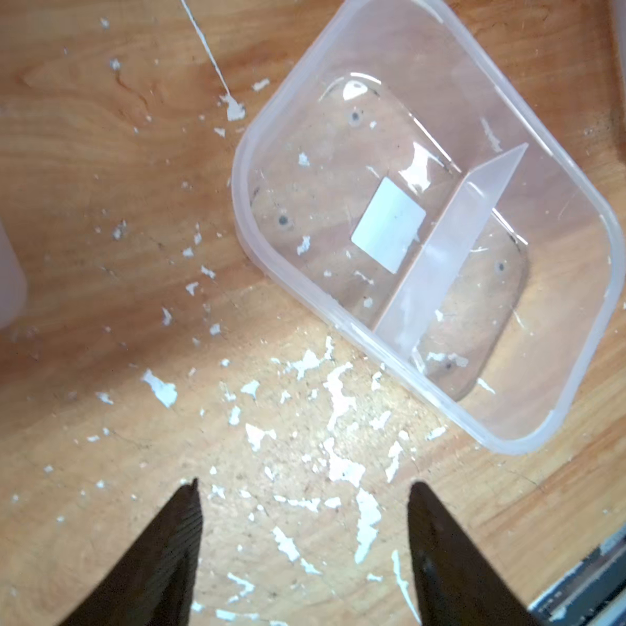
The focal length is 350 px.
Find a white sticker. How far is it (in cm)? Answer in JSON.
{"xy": [393, 218], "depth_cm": 21.4}
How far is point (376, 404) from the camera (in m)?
0.209
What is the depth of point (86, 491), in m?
0.162
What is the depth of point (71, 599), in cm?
16.0
